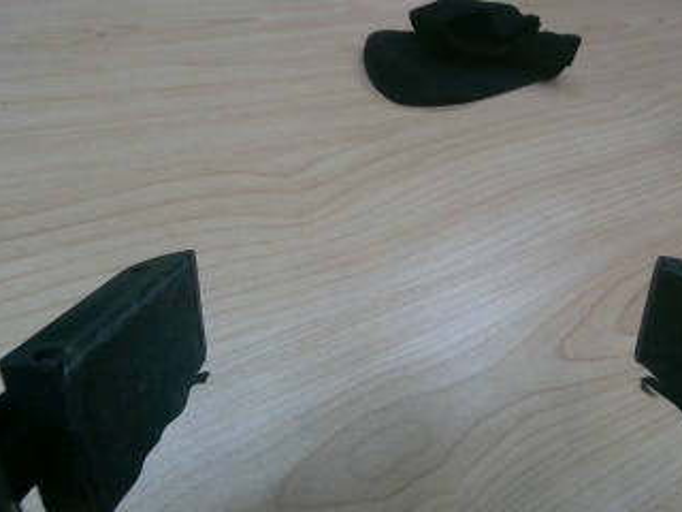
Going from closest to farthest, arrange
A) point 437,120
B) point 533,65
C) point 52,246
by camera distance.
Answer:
point 52,246 < point 437,120 < point 533,65

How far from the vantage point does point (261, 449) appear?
126 mm

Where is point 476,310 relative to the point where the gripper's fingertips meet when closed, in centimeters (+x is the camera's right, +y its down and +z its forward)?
(2.9, 1.2, 4.7)

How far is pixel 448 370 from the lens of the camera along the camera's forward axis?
0.144 m

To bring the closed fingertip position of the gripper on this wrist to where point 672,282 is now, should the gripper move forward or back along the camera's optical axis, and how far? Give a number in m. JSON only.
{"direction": "back", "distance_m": 0.035}

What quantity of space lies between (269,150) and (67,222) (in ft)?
0.281

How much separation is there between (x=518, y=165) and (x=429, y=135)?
47mm

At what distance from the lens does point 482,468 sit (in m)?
0.124

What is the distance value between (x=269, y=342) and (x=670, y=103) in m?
0.293

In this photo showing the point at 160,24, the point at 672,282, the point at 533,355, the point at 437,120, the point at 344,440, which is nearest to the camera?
the point at 672,282

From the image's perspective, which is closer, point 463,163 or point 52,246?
point 52,246

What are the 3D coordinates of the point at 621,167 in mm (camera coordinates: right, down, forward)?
(143, -45, 225)

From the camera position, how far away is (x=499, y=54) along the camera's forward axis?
26.8 centimetres

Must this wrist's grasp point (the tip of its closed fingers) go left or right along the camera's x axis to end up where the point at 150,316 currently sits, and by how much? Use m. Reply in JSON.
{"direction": "left", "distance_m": 0.049}

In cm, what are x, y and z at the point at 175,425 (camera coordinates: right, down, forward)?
(-4.5, 4.6, 12.9)

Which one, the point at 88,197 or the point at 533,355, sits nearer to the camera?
the point at 533,355

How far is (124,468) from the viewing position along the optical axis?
69 millimetres

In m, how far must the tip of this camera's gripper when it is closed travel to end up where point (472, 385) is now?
0.048

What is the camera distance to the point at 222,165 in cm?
20.6

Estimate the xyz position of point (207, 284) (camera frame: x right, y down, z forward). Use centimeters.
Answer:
(-4.5, 1.0, 16.2)

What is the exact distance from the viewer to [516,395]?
0.456ft

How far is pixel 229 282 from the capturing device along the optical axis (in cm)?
16.3

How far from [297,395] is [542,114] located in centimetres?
21.3

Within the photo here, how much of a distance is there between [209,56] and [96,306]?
9.30 inches

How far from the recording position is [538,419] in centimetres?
13.4

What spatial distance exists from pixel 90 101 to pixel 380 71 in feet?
0.486
